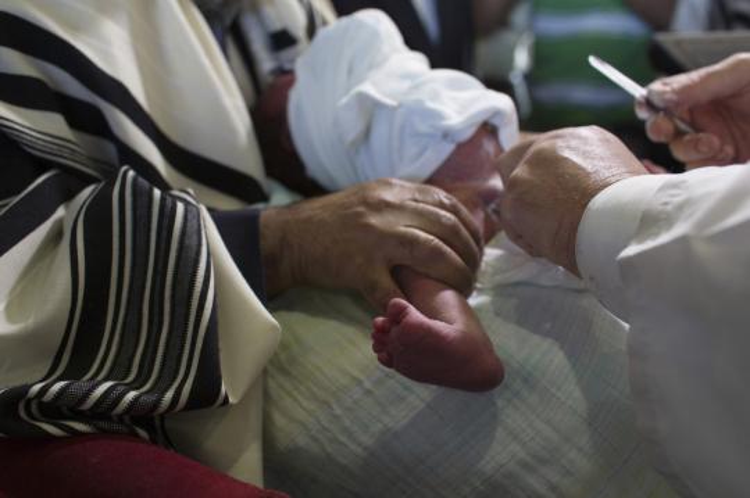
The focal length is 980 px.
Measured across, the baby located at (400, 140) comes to 13.1 cm.
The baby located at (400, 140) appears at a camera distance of 57.4 cm.
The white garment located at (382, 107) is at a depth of 57.7 cm.
